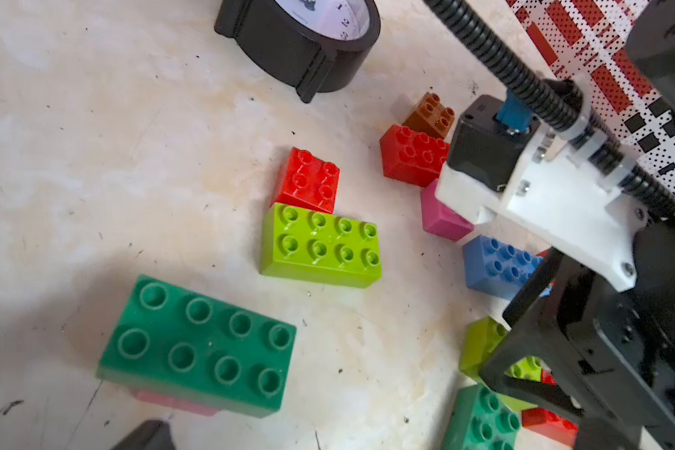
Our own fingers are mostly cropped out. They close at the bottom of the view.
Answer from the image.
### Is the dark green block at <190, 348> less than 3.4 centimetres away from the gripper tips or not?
no

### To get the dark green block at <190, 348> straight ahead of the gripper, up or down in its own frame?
down

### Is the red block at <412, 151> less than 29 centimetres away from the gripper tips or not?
yes

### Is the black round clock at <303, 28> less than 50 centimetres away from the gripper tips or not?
yes

